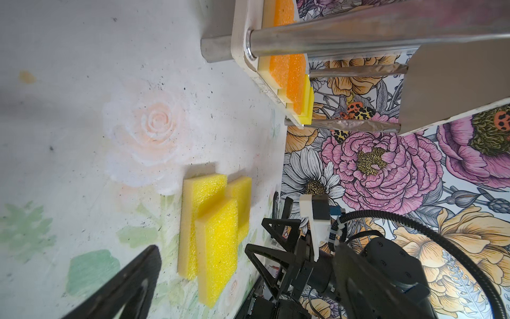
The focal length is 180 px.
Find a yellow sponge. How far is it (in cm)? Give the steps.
Pixel: (216, 225)
Endpoints: (216, 203), (216, 300)
Apparent span = 300 - 203 = 97 px
Actual span ≈ 12.0 cm
Distance from the camera = focal length · actual span / apparent span = 180 · 12.0 / 97 = 22.3 cm
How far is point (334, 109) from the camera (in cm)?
70.0
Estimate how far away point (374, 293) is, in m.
0.068
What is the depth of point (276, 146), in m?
0.574
